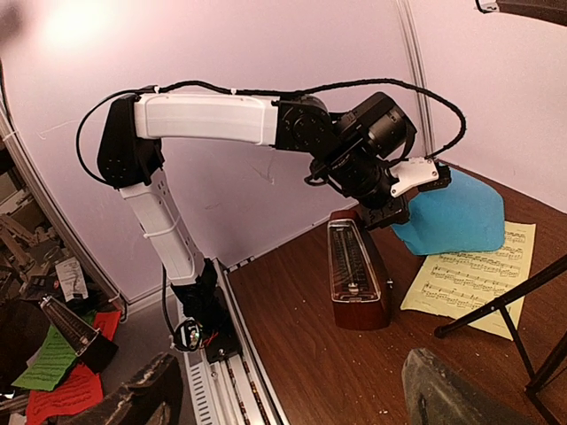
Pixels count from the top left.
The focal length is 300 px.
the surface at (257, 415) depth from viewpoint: 385 mm
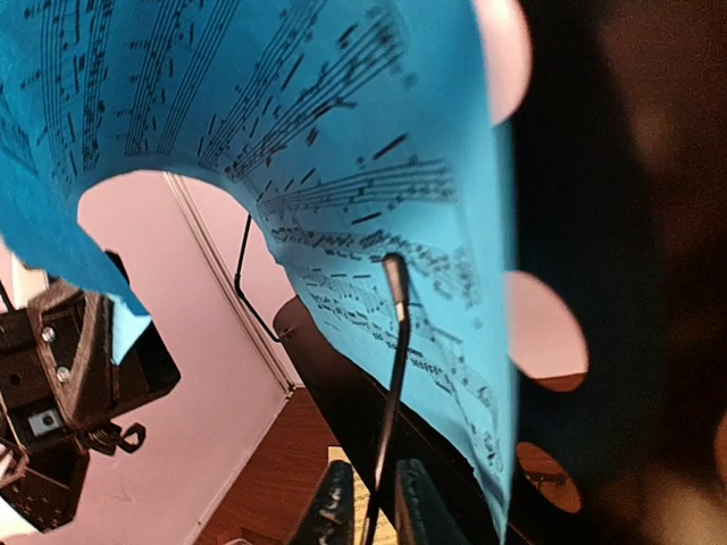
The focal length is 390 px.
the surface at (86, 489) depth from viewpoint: 492 mm
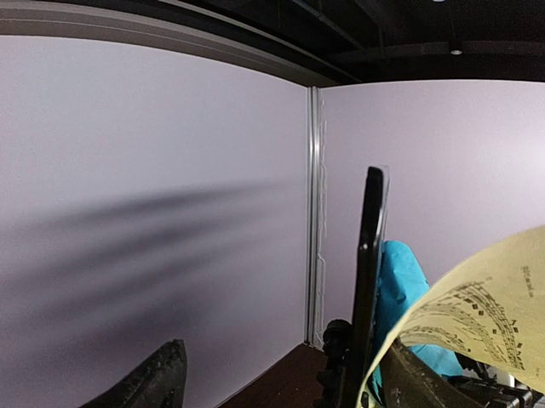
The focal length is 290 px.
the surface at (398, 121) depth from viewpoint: 757 mm
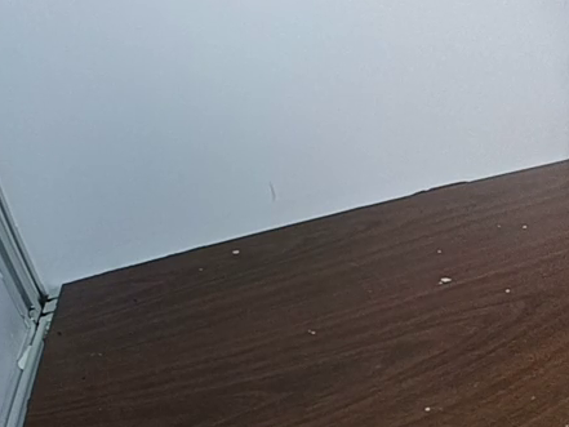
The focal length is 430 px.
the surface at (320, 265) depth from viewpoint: 405 mm
